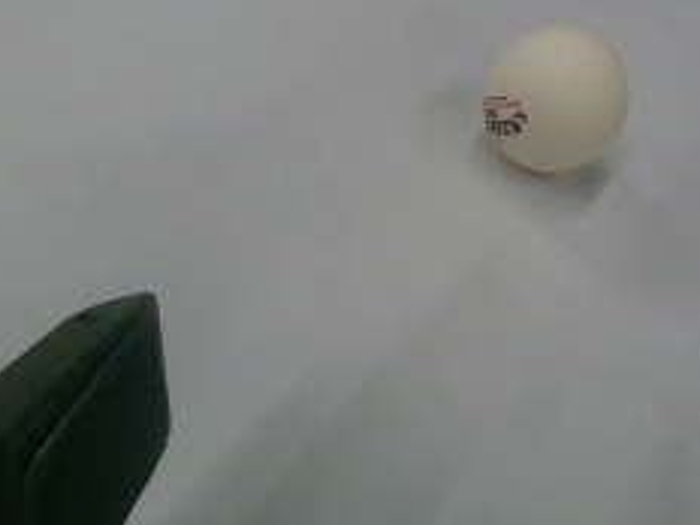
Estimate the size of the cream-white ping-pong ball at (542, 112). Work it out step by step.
True size ~ 3.8 cm
Edges: (504, 151), (609, 47)
Apparent size = sqrt((609 - 504)**2 + (151 - 47)**2) = 148 px
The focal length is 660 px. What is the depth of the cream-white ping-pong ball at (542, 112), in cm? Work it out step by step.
Depth = focal length * true size / apparent size = 660 * 3.8 / 148 = 16.9 cm
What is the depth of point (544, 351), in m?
0.161
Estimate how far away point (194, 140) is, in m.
0.182
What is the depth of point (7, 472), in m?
0.056
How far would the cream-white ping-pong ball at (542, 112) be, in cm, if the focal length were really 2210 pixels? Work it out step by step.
Depth = focal length * true size / apparent size = 2210 * 3.8 / 148 = 56.7 cm
